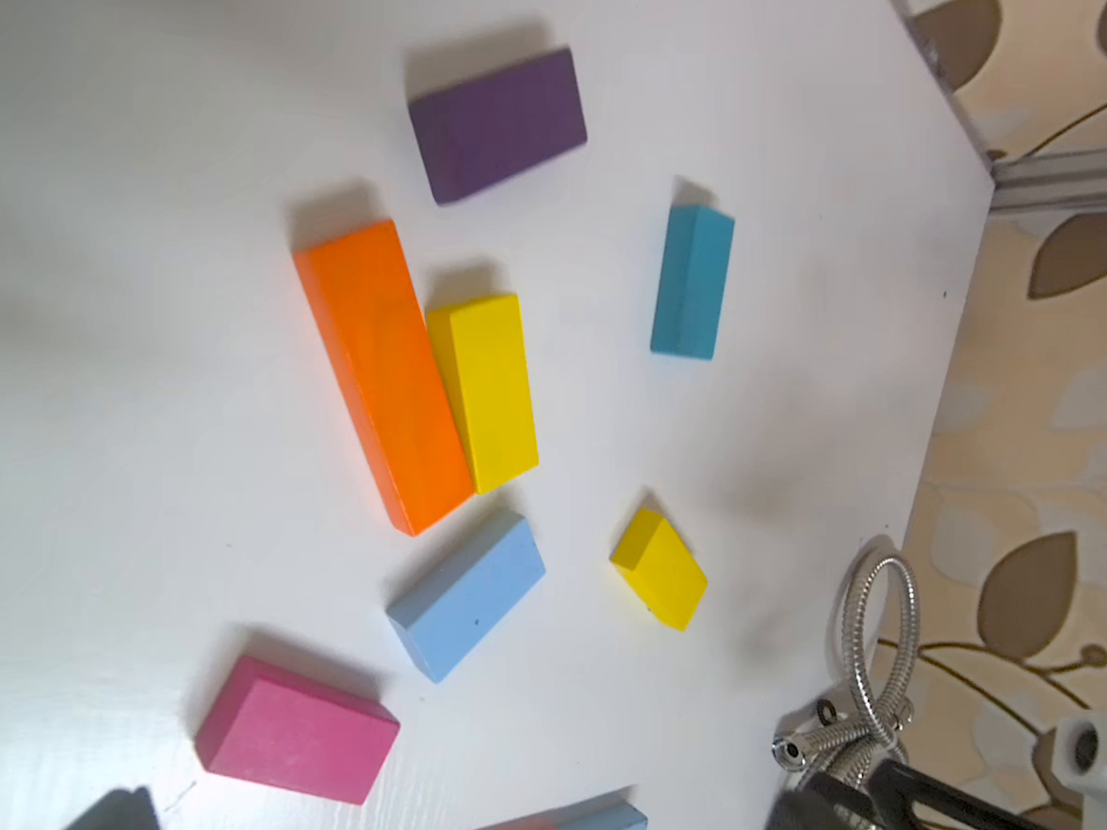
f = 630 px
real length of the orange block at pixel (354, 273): 87 mm
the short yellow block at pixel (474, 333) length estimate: 60 mm
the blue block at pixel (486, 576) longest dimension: 62 mm
